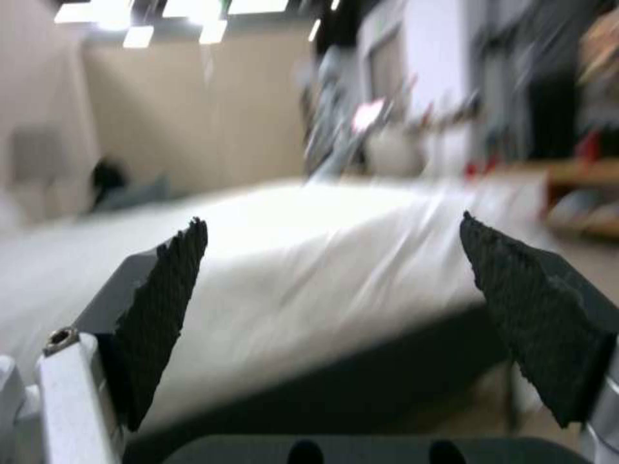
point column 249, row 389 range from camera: 23.6 inches
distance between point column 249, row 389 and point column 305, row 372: 4.5 inches
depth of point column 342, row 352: 25.8 inches
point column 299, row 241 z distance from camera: 24.2 inches
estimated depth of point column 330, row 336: 24.6 inches
